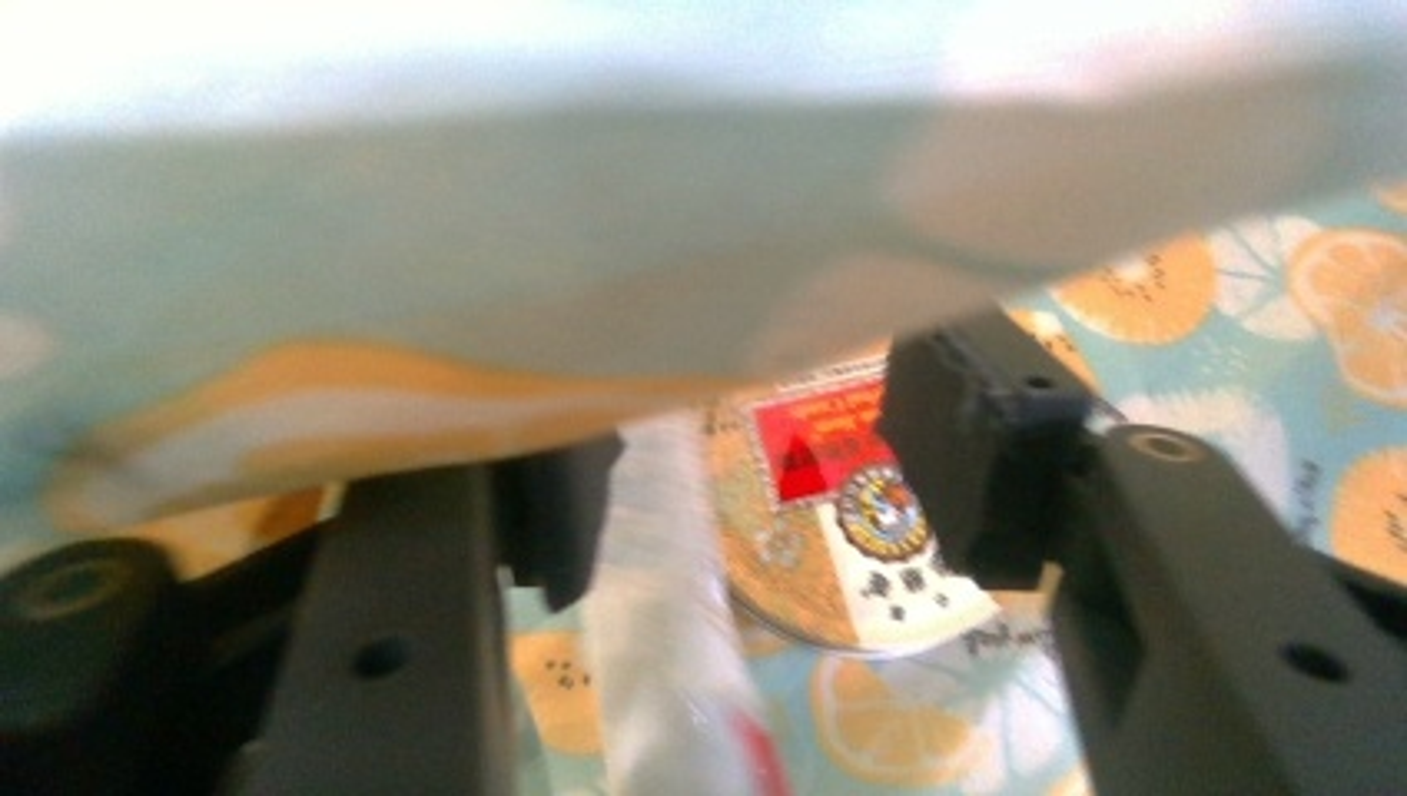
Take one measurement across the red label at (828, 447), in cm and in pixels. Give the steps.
Physical size ≈ 1.9 cm
Endpoints: (815, 391), (838, 488)
Apparent size = √((838 - 815)² + (488 - 391)²) = 100 px
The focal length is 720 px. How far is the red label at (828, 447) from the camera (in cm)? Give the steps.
Distance from the camera = focal length × physical size / apparent size = 720 × 1.9 / 100 = 13.7 cm
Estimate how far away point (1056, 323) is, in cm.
17.1
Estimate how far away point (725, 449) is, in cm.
13.3
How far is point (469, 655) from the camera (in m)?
0.053
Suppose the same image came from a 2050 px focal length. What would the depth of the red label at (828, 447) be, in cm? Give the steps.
Distance from the camera = focal length × physical size / apparent size = 2050 × 1.9 / 100 = 39.0 cm
